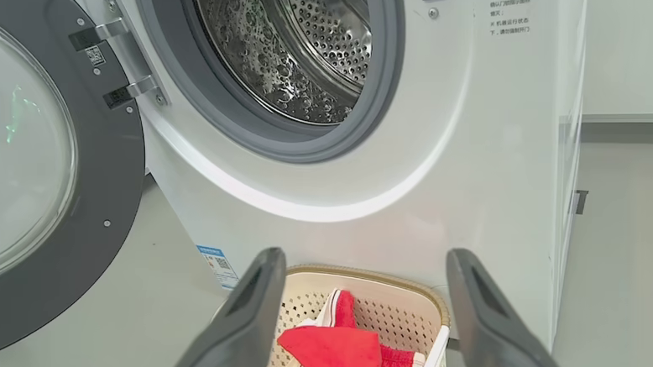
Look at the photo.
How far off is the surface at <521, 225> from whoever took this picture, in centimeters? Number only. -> 40.4
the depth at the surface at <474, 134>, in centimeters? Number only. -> 38.4
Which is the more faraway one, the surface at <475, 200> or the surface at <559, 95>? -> surface at <475, 200>
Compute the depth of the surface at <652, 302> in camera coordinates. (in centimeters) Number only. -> 53.7
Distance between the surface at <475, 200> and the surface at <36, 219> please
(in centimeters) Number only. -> 47.9
